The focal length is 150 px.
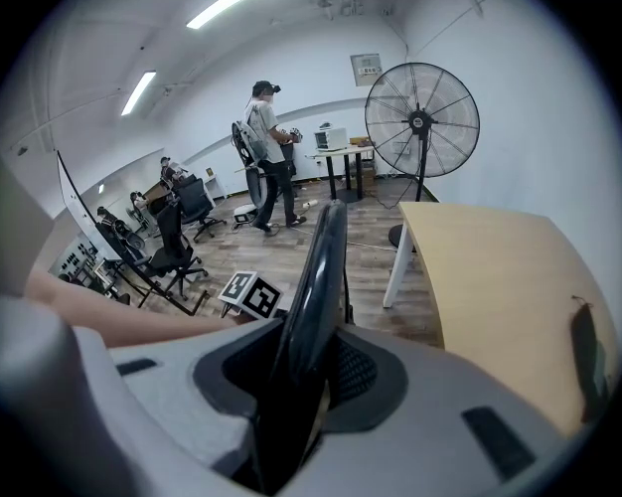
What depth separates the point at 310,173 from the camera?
9.954 ft

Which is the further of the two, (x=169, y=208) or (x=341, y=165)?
(x=341, y=165)

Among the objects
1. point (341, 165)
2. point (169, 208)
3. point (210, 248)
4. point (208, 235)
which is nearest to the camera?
point (169, 208)

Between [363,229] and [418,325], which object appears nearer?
[418,325]

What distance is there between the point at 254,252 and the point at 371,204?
169.7 centimetres

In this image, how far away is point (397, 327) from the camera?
85.4 centimetres

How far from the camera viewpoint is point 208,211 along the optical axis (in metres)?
2.286

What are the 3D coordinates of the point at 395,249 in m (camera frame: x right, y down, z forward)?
(0.810, 0.013, 1.331)

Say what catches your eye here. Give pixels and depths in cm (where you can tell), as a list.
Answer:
- person (264,153): 138.1 cm
- big round metal fan (422,119)

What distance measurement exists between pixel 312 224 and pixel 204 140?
140.22 inches

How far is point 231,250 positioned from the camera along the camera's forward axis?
187.1 centimetres

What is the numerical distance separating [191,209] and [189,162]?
2.473 metres

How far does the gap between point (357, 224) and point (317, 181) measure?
1.856 meters

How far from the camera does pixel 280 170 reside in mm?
1536

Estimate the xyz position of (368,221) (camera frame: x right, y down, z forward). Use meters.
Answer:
(0.688, -0.329, 1.737)

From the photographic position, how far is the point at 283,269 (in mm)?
1437

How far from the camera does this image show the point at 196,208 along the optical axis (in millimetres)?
2192

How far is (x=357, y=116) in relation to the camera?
2.118m
